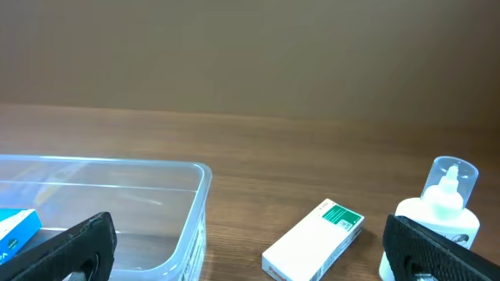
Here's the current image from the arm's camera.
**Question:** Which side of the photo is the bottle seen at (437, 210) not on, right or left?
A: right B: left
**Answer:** B

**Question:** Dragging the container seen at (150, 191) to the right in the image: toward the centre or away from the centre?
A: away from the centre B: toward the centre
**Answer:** B

